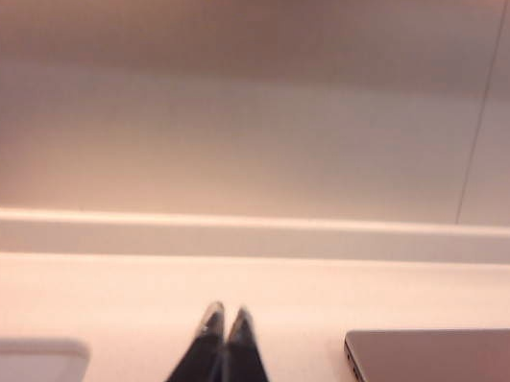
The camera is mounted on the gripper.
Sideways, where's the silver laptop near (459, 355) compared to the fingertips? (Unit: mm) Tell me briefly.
177 mm to the right to line up with the silver laptop near (459, 355).
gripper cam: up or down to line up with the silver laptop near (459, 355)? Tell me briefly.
That's a move down.
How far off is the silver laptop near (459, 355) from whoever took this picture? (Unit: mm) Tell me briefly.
The depth is 393 mm.
